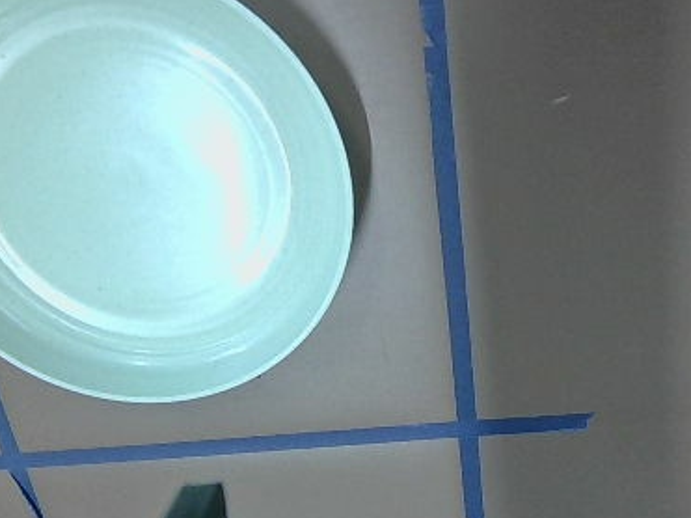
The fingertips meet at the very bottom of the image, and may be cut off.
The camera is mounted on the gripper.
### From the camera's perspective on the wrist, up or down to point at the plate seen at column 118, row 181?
up

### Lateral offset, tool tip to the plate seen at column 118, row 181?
14.9 cm left

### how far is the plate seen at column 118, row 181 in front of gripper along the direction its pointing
22.8 cm

